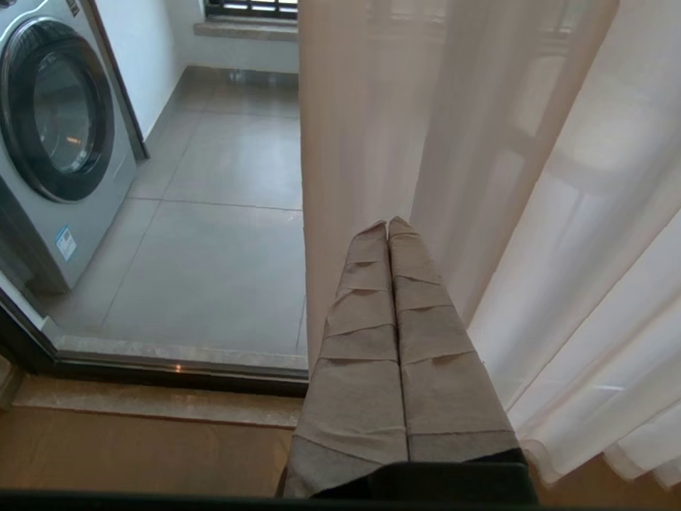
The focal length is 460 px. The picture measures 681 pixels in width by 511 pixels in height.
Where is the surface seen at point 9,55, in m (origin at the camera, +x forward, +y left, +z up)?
(1.046, 0.744, 0.452)

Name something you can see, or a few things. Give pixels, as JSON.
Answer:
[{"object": "sheers", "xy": [602, 213]}]

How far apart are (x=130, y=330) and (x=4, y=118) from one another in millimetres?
635

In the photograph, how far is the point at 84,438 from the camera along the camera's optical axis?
118.2 centimetres

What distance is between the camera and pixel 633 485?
3.858 ft

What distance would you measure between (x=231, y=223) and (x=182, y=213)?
0.18 meters

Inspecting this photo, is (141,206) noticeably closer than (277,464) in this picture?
No

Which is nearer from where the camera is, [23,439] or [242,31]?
[23,439]

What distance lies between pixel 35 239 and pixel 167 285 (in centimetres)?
38.1

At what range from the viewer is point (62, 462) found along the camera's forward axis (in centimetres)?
114.6

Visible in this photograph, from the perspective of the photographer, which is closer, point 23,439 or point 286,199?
point 23,439

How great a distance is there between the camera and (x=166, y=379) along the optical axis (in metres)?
1.25

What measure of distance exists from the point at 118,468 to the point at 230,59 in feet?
5.46

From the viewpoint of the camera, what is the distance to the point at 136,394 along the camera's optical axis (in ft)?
4.11

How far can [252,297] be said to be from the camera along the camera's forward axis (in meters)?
1.44

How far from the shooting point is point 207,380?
125.0 cm

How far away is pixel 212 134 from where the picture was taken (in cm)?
192.3

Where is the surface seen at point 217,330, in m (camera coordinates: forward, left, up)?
(1.371, 0.361, -0.225)
